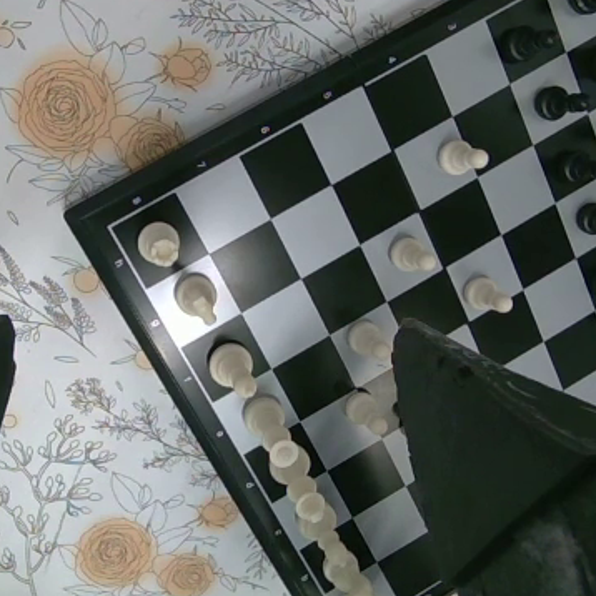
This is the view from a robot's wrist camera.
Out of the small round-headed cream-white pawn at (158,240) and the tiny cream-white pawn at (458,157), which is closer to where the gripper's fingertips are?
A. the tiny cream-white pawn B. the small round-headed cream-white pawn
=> B.
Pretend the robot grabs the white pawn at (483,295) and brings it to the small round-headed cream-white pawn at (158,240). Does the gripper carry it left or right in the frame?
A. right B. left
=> B.
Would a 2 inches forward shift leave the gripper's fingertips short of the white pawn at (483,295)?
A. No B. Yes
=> B.
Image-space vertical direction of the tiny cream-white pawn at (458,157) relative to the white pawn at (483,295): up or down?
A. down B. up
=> B.
